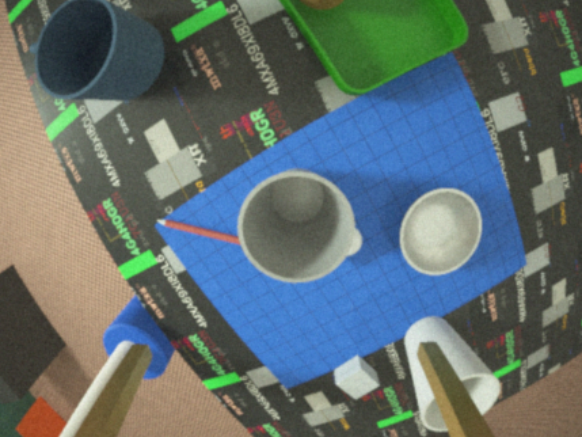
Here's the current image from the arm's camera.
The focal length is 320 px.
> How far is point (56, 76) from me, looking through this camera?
0.206 m.
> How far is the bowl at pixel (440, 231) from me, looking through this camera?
0.297 m.
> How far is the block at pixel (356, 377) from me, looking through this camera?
0.329 m.
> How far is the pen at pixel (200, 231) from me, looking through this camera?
0.302 m.
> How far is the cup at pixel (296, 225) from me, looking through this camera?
0.291 m.
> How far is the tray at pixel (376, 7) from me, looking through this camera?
0.241 m.
